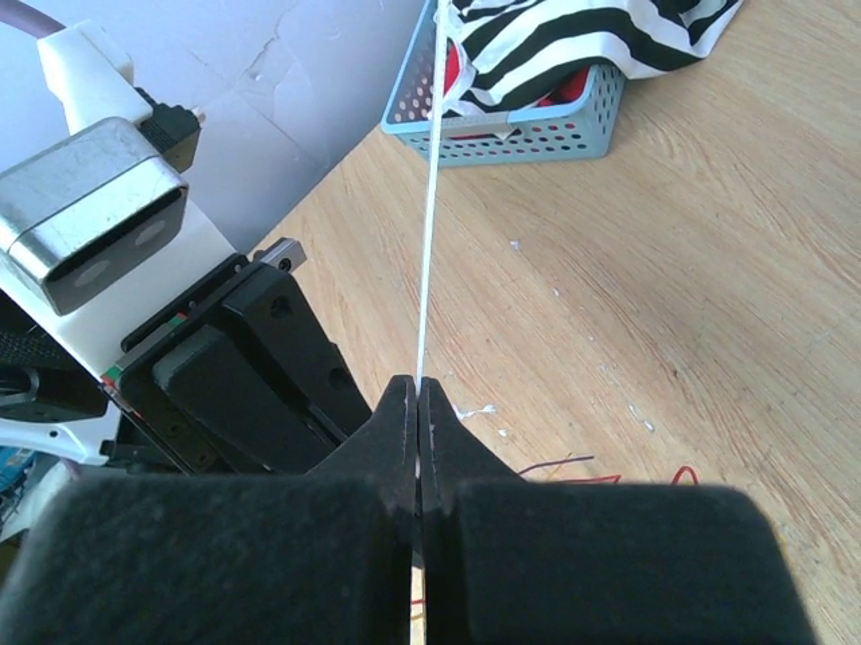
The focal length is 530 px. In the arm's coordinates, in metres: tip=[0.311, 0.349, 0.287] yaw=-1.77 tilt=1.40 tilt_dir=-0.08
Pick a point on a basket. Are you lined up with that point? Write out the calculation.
Basket: pixel (572, 131)
Spot straight below the gripper: (653, 512)
Offset right in the image ≈ 0.006 m, after correcting for the viewing angle (in raw pixels, the point is left of the landing spot)
Offset up in the image ≈ 0.292 m
Image right, in the arm's axes = (cos(yaw), sin(yaw)) = (cos(-1.77), sin(-1.77)) = (-0.198, -0.980)
Image up, in the arm's axes = (-sin(yaw), cos(yaw)) = (0.980, -0.198)
Move = offset right × image right + offset up × image up = 0.006 × (-0.198, -0.980) + 0.292 × (0.980, -0.198) = (0.285, -0.064) m
Goal = tip + move = (0.311, 0.349) + (0.285, -0.064) = (0.596, 0.285) m
Distance to move = √(0.285² + (-0.064)²) = 0.292 m
Lined up (within 0.02 m)? 0.292 ≥ 0.02, so no
